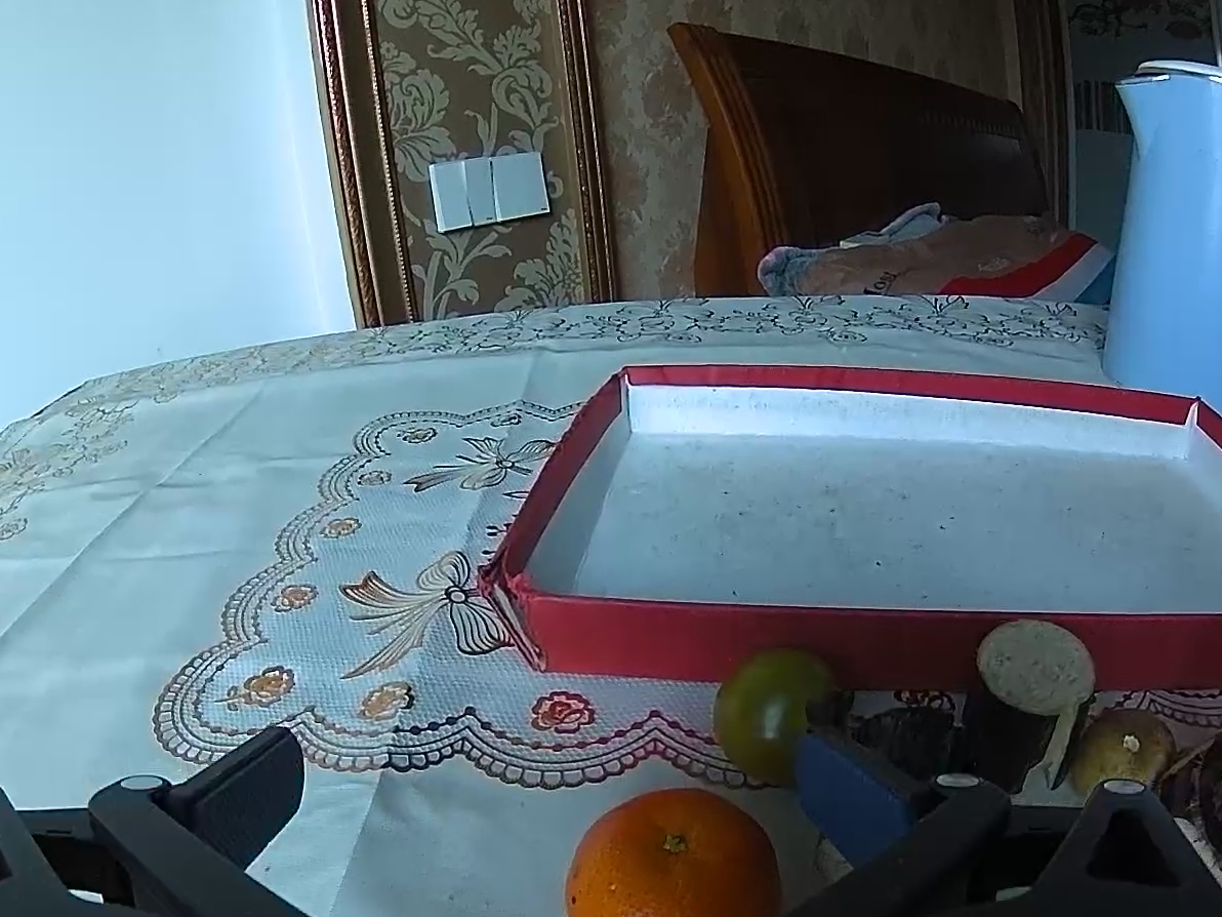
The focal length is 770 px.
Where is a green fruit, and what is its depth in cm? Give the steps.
Pixel: (761, 711)
Endpoints: (741, 769), (796, 650)
Apparent size = sqrt((796 - 741)^2 + (769 - 650)^2) = 131 px
Real size: about 3.2 cm
Distance from the camera = focal length * real size / apparent size = 770 * 3.2 / 131 = 18.8 cm
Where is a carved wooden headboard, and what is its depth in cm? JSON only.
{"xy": [823, 147], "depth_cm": 123.9}
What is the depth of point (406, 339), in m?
0.614
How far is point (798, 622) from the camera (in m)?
0.192
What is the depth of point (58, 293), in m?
0.715
